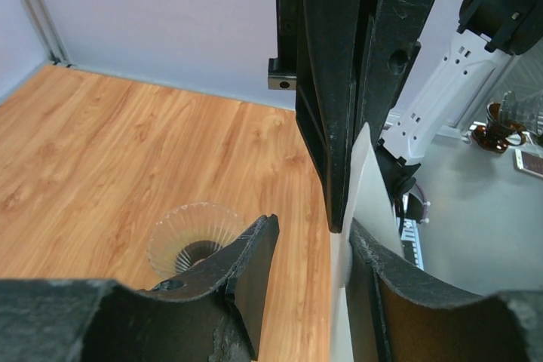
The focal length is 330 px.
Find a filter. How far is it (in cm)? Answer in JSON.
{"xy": [200, 228], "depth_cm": 36.3}
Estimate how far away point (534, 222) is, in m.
0.686
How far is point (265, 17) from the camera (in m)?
0.699
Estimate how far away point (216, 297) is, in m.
0.065
